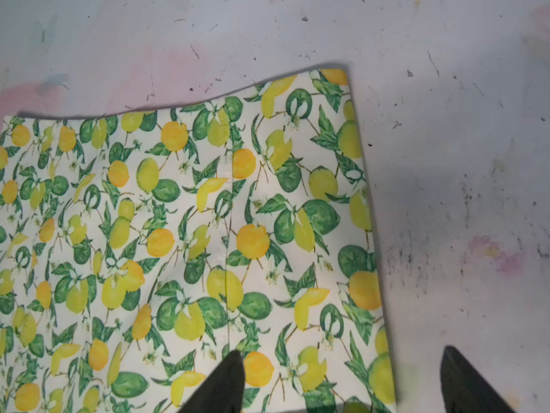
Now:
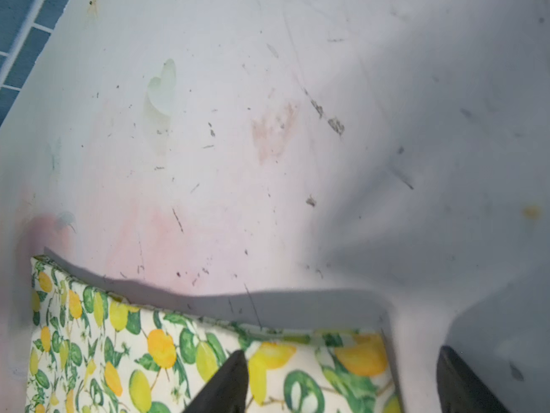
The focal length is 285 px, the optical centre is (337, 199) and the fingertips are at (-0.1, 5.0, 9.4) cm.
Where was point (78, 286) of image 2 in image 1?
[75, 122]
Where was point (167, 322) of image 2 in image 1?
[183, 113]
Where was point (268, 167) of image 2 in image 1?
[276, 5]
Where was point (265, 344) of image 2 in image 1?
[275, 81]
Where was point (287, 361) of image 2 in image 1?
[289, 86]
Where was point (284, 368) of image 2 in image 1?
[287, 91]
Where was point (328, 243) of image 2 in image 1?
[314, 39]
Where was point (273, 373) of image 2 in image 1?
[279, 97]
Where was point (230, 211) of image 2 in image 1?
[244, 36]
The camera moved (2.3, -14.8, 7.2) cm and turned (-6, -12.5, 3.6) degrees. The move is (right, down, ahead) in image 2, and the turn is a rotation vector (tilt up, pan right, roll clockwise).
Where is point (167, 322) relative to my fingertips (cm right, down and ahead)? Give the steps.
Match in image 1: (183, 113)
Lens distortion: small
Without the rotation = (183, 113) rotated by (6, 12.5, -3.6) degrees = (247, 96)
Parallax in y = 96 − 322 = -226 px
Pixels from centre = 96 − 199 = -103 px
Depth = (focal length × move down − pixels from centre × move ahead) ÷ parallax = (285 × (-14.8) − (-103) × 7.2) ÷ (-226) = (-4218 − (-741.6)) ÷ (-226) = -3476.4 ÷ (-226) = 15.4 cm
Right of the camera ≈ -9.3 cm
Down from the camera ≈ 6.2 cm
Offset = (right, down, depth) − fingertips = (-9.3, 6.2, 15.4) − (-0.1, 5.0, 9.4) = (-9.2, 1.2, 6.0) cm
Would the fingertips close on that exact spot? no
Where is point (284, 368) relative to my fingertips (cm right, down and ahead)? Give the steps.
Match in image 1: (287, 91)
Lens distortion: small
Without the rotation = (287, 91) rotated by (6, 12.5, -3.6) degrees = (341, 59)
Parallax in y = 59 − 368 = -309 px
Pixels from centre = 59 − 199 = -140 px
Depth = (focal length × move down − pixels from centre × move ahead) ÷ parallax = (285 × (-14.8) − (-140) × 7.2) ÷ (-309) = (-4218 − (-1008)) ÷ (-309) = -3210 ÷ (-309) = 10.4 cm
Right of the camera ≈ -2.0 cm
Down from the camera ≈ 5.7 cm
Offset = (right, down, depth) − fingertips = (-2.0, 5.7, 10.4) − (-0.1, 5.0, 9.4) = (-1.9, 0.7, 1.0) cm
Would the fingertips close on that exact spot? maybe
